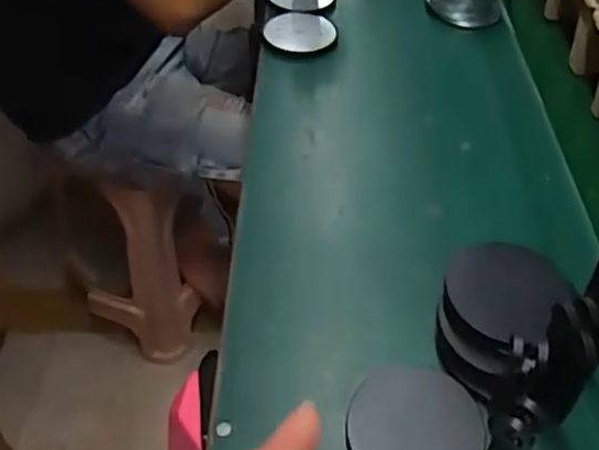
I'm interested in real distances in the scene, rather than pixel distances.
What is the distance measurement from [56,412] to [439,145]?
3.158 feet

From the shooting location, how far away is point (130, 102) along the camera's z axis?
95.7 centimetres

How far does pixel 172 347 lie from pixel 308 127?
27.82 inches

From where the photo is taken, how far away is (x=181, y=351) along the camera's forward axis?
132.3 cm

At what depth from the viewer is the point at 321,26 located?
86.5 cm

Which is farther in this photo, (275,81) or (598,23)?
(275,81)

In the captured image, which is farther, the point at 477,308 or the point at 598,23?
the point at 598,23

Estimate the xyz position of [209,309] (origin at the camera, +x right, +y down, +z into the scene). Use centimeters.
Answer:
(-16.6, 15.5, 130.1)

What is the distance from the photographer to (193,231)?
1.224 meters

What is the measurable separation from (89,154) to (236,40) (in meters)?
0.334

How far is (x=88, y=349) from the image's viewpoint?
137.1 cm

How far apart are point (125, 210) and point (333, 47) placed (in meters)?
0.545

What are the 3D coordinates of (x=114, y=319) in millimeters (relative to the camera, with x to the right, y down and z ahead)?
(-344, 172, 1319)

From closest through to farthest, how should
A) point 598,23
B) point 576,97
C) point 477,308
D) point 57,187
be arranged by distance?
point 477,308, point 598,23, point 576,97, point 57,187

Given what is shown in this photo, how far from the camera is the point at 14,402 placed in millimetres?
1345

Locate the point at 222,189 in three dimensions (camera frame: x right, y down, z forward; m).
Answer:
(-0.113, -0.056, 1.006)

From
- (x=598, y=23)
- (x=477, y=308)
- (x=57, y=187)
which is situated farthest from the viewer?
(x=57, y=187)

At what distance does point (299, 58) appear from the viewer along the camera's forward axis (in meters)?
0.813

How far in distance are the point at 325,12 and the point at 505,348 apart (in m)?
0.561

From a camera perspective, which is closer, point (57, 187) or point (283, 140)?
point (283, 140)

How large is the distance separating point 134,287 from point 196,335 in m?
0.148

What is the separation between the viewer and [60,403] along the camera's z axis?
1342 millimetres

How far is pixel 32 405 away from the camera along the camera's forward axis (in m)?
1.343
